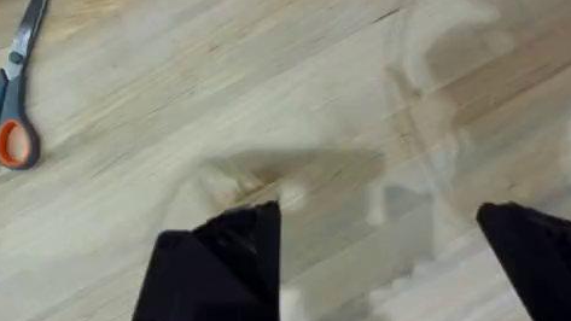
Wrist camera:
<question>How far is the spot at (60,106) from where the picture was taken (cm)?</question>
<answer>43.8 centimeters</answer>
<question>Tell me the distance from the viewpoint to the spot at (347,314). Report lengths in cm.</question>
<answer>42.5 centimeters</answer>
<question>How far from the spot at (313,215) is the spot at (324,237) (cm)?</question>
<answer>2.4 centimeters</answer>
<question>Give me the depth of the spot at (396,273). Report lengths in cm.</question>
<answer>43.0 centimeters</answer>
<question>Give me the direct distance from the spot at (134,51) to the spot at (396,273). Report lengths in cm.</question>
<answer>34.2 centimeters</answer>
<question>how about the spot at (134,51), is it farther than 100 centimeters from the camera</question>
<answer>no</answer>
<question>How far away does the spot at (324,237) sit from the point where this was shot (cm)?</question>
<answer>43.1 centimeters</answer>
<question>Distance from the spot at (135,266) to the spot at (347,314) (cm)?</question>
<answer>21.3 centimeters</answer>
